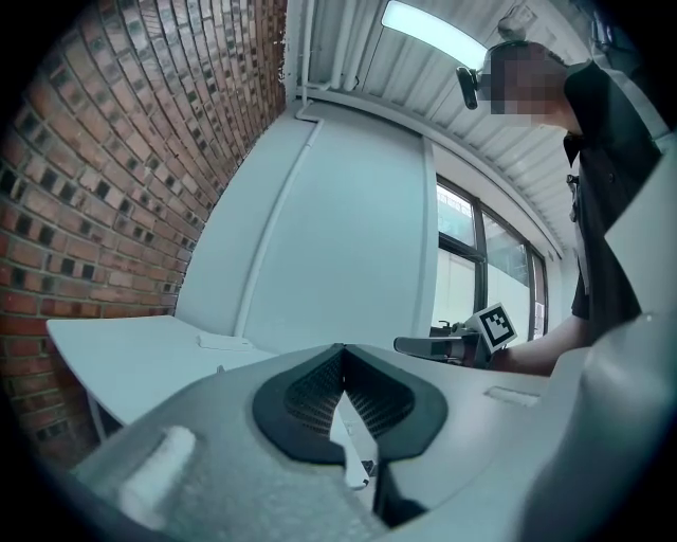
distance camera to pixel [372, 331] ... 30.2 inches
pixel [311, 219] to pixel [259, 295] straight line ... 18.6 inches
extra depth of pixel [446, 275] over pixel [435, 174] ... 9.1 inches
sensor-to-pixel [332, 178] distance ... 36.4 inches
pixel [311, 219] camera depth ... 33.0 inches
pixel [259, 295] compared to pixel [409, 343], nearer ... Pixel [409, 343]
